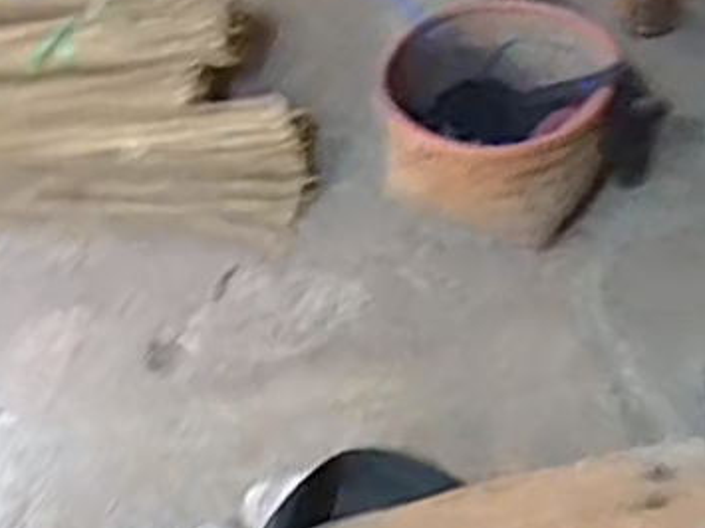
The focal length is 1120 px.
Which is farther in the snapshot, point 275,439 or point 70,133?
point 70,133

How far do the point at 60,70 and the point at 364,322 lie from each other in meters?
0.436

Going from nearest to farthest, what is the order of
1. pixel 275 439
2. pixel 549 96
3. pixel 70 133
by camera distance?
1. pixel 275 439
2. pixel 549 96
3. pixel 70 133

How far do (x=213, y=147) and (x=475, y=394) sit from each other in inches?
14.19

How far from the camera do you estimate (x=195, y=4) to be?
1.109 m

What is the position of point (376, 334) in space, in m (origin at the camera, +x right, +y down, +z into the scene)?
(0.022, 0.059, 0.948)

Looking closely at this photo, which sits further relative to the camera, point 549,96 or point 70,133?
point 70,133

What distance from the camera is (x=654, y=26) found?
1.178m

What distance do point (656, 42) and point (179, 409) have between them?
0.606 metres

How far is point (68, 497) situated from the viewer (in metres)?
0.874

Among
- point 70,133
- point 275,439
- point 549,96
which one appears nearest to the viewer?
point 275,439

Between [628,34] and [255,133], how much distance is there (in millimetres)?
402

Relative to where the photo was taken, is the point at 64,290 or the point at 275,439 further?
the point at 64,290

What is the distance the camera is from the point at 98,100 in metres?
1.132

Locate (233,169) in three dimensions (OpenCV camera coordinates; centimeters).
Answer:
(-10.9, -8.9, 105.7)

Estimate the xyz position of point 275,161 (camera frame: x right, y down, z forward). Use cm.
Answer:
(-7.0, -9.6, 104.8)

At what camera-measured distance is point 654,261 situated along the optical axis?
3.091 feet

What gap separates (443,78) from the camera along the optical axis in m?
1.056

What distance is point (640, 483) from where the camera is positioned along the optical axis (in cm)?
75.4

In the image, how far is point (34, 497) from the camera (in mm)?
877

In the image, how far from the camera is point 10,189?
1095mm

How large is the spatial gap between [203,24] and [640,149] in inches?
17.32

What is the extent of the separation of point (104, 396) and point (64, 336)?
0.099 meters
